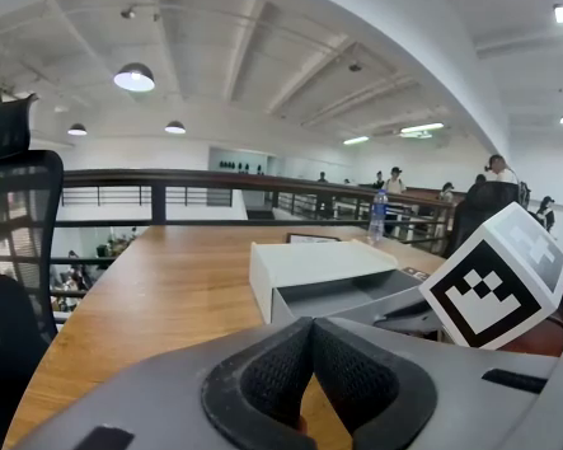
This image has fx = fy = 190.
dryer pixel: Not found
box visible: Yes
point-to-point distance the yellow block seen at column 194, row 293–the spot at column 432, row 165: Can't see any yellow block
